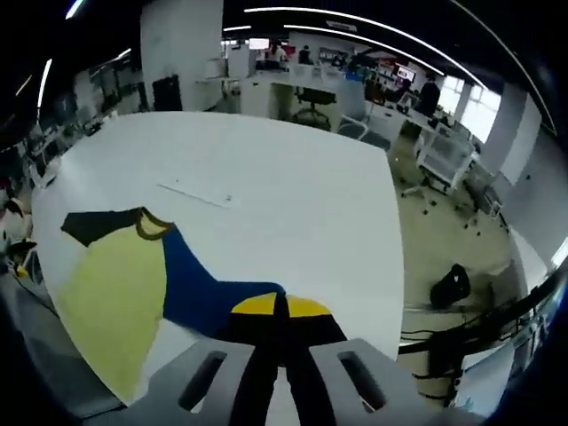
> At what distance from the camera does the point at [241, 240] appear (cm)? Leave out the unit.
40.9
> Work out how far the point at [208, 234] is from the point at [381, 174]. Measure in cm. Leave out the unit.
62.8
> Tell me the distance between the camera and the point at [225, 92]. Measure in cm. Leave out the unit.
275.3
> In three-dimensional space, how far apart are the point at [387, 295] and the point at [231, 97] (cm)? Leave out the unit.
371.0
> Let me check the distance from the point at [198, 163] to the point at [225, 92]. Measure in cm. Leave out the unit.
301.1
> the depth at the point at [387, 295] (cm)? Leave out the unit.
33.6
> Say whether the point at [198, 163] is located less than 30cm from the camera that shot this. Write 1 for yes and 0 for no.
0
